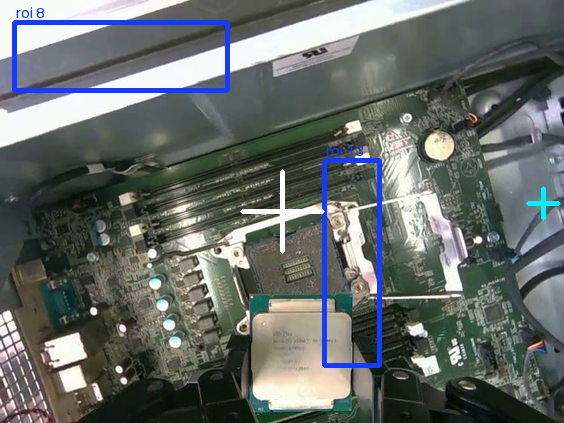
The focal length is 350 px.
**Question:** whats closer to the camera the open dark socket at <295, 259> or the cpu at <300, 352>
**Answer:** The cpu.

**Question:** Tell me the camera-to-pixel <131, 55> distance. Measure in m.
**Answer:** 0.081 m.

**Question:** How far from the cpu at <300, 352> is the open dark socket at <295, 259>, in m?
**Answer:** 0.094 m.

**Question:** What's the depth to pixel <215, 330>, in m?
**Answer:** 0.234 m.

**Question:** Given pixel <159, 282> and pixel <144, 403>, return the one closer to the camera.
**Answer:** Pixel <144, 403>.

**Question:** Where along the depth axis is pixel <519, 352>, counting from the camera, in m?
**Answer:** 0.242 m.

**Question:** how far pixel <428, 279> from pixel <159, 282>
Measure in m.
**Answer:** 0.181 m.

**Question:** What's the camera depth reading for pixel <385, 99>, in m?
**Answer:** 0.232 m.

